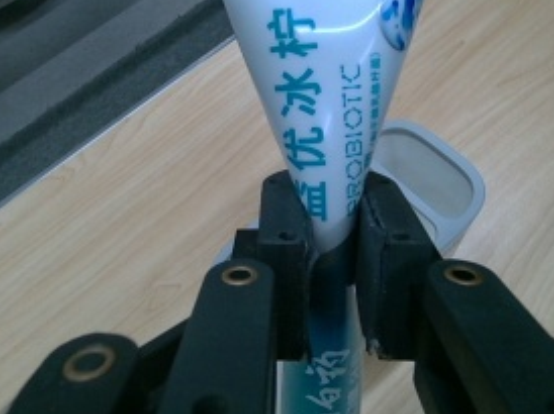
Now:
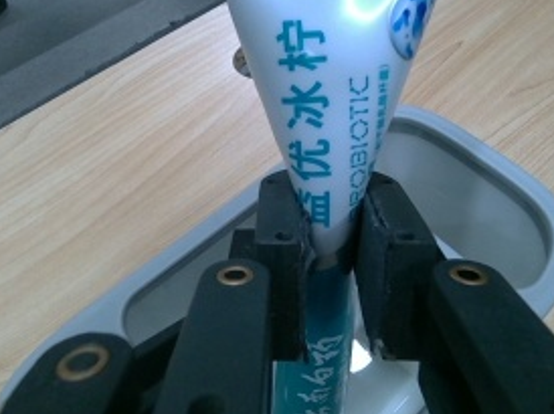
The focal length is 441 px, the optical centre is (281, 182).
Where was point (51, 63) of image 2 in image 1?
[104, 39]
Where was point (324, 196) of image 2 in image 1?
moved
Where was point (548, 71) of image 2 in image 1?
[529, 64]
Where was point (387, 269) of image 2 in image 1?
on the gripper
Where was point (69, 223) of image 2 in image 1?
[182, 187]
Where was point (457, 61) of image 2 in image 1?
[459, 58]
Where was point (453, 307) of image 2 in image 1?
on the gripper
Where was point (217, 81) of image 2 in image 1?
hidden
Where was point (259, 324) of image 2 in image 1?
on the gripper
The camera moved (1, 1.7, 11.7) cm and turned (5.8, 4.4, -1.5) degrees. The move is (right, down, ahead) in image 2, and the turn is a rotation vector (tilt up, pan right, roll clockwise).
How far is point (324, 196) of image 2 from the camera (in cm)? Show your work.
In image 1: it moved, so can't triangulate
Estimated depth ~ 8.6 cm
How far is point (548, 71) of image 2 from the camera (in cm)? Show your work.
In image 1: (529, 64)
Lens distortion: small
With the camera's turn undone = (529, 64) rotated by (-5.8, -4.4, 1.5) degrees = (484, 120)
Disparity in x = 484 - 548 = -64 px
Pixels from centre = 484 - 281 = 203 px
Depth = (focal length * move right - pixels from centre * move ahead) / disparity = (441 * 1 - 203 * 11.7) / (-64) = (441 - 2375.1) / (-64) = -1934.1 / (-64) = 30.2 cm
